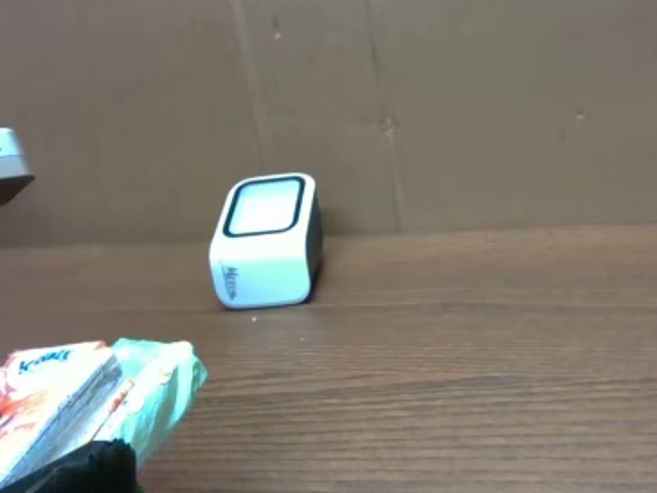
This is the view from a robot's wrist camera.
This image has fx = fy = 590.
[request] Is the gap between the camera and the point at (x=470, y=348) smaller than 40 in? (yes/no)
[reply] yes
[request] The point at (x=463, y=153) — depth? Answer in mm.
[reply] The camera is 594 mm from the point at (x=463, y=153).
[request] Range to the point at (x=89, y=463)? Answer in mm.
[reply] Somewhere near 90 mm.
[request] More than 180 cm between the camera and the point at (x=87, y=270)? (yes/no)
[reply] no
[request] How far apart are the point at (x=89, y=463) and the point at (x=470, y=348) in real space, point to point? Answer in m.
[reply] That's roughly 0.371 m.
